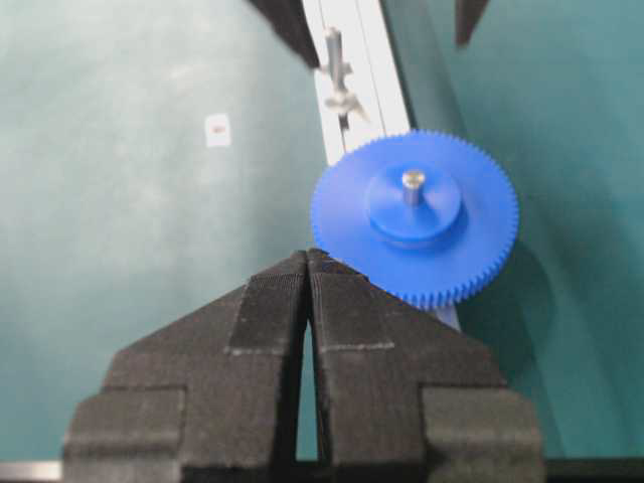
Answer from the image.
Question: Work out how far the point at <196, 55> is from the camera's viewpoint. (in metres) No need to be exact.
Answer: 0.54 metres.

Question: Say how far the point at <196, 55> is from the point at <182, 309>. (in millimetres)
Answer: 230 millimetres.

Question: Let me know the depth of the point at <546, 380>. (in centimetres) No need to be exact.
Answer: 37 centimetres.

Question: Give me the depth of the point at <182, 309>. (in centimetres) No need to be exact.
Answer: 42 centimetres.

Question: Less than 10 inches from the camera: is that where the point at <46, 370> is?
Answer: No.

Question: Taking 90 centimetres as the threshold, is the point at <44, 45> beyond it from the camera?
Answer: No.

